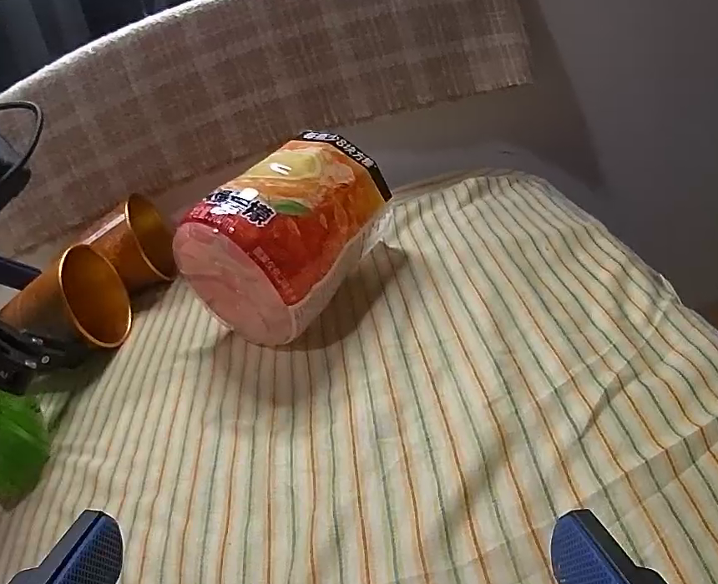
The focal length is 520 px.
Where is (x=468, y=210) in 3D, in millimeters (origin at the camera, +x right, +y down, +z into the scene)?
(71, -54, 325)

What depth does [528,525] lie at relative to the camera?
0.474ft

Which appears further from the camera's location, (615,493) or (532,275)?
(532,275)

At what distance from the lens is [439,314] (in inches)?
9.72

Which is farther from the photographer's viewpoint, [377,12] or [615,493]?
[377,12]

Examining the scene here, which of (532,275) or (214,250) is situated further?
(532,275)

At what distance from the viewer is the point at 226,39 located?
1.064ft

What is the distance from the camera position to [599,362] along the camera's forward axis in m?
0.20

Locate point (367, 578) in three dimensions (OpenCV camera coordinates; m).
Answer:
(0.003, 0.089, 0.142)

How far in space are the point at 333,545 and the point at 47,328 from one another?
229mm

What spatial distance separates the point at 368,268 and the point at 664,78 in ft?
1.19

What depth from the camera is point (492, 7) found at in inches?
13.38

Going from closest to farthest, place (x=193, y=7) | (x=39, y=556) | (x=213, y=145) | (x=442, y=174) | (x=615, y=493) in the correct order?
(x=615, y=493) < (x=39, y=556) < (x=193, y=7) < (x=213, y=145) < (x=442, y=174)

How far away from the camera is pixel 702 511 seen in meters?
0.13

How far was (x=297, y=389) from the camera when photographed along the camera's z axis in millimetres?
232

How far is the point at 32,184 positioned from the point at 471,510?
1.245 feet

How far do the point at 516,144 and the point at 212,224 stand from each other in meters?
0.29

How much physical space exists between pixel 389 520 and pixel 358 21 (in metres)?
0.33

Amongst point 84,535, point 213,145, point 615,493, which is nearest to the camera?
point 84,535

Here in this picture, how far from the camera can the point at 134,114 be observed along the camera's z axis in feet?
1.10

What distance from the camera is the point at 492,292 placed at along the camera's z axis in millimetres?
251

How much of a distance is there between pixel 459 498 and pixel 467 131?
315mm

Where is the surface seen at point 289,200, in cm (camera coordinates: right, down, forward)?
(-3.2, -4.2, 23.2)
